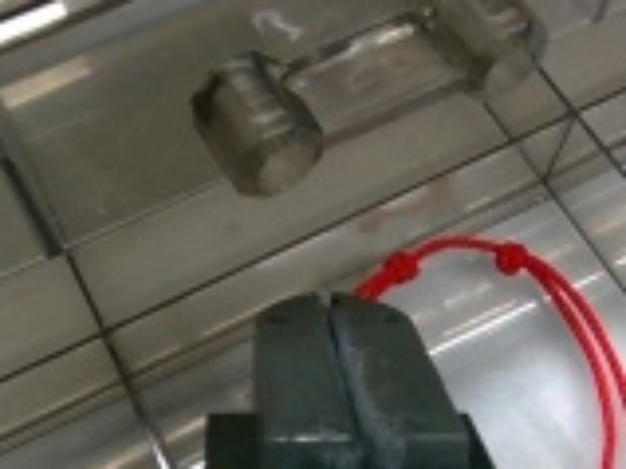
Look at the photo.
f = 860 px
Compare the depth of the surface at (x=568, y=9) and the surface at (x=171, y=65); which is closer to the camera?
The surface at (x=171, y=65)
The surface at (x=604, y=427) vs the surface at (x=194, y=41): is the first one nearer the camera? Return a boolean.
False
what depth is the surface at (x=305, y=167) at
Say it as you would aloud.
Nine centimetres
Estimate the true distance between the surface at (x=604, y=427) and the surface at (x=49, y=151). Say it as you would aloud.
Nine centimetres
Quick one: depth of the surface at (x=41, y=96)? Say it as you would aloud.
Eight centimetres
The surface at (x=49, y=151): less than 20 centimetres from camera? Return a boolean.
True
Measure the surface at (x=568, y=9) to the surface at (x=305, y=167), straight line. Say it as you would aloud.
Four centimetres
